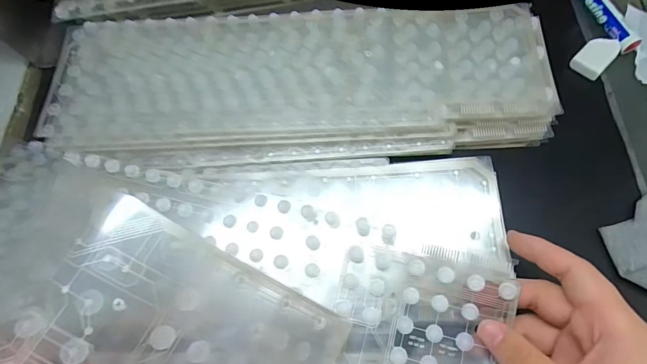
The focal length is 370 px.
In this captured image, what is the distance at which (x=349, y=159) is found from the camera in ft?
0.967

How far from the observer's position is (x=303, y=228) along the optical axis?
0.277m

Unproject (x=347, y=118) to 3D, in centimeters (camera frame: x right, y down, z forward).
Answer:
(1.9, -4.9, 28.6)

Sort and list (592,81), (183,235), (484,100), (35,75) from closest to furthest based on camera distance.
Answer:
(183,235), (484,100), (592,81), (35,75)

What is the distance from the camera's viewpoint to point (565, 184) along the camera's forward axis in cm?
28.9

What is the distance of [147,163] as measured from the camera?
31.5 cm

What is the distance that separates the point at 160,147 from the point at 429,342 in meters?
0.255

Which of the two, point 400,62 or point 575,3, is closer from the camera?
point 400,62

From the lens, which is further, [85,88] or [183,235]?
[85,88]

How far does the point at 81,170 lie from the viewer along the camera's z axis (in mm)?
326

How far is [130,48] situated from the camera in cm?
34.5

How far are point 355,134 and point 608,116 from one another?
0.703ft

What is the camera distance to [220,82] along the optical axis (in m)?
0.319

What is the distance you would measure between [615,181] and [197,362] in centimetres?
31.9

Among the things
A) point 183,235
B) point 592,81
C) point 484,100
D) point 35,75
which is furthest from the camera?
point 35,75

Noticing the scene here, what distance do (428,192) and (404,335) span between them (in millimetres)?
102

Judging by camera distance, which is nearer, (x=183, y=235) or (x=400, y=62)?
(x=183, y=235)

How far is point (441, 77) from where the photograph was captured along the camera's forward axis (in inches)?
11.39

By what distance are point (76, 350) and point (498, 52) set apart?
329 mm

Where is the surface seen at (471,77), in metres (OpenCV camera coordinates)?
(0.118, -0.083, 0.287)

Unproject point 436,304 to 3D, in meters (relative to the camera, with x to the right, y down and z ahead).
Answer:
(0.074, 0.080, 0.236)

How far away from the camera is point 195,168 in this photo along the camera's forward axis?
311 millimetres

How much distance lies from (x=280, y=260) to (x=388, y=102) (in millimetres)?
145
